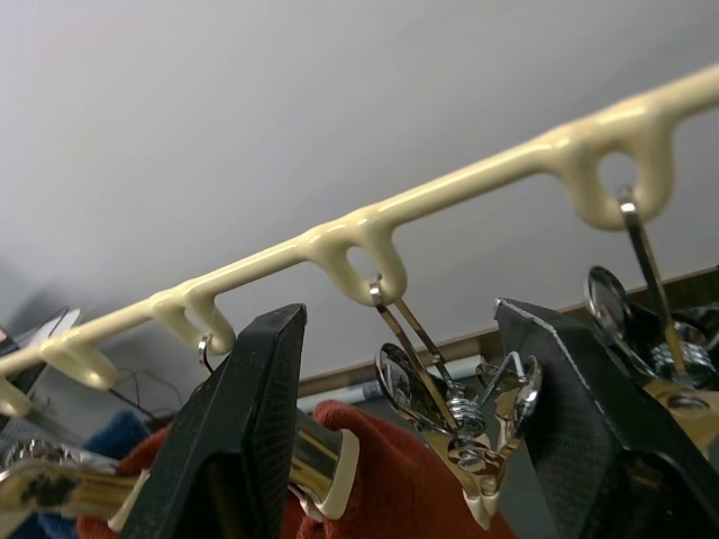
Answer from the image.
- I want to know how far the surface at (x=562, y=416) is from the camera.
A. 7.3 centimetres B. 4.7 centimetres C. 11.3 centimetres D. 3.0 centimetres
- A. 7.3 centimetres
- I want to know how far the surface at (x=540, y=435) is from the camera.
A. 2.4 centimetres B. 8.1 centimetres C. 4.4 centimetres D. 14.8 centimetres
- B. 8.1 centimetres
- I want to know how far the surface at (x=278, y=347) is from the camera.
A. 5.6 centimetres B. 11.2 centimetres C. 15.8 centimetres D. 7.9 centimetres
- D. 7.9 centimetres
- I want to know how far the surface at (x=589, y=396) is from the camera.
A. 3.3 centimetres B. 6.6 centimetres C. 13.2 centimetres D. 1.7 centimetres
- B. 6.6 centimetres
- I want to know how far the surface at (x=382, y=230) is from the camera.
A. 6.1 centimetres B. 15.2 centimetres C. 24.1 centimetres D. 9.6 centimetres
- D. 9.6 centimetres
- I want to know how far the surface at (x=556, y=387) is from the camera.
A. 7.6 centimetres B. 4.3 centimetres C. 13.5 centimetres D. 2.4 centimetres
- A. 7.6 centimetres
